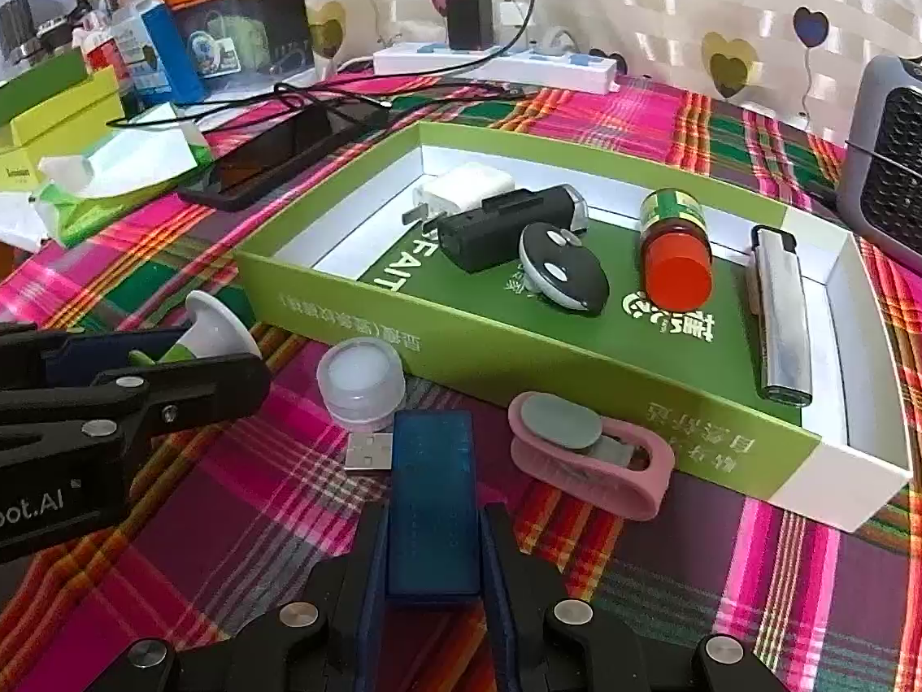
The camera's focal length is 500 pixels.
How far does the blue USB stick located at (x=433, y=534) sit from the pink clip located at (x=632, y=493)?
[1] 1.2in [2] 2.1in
[2] 2.1in
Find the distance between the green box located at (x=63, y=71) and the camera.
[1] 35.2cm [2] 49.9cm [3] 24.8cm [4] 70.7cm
[1] 35.2cm
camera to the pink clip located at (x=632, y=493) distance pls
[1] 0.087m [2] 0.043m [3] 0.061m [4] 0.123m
[4] 0.123m
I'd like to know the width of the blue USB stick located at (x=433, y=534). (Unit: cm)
2.0cm.
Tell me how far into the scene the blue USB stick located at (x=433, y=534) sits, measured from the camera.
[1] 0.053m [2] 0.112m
[2] 0.112m
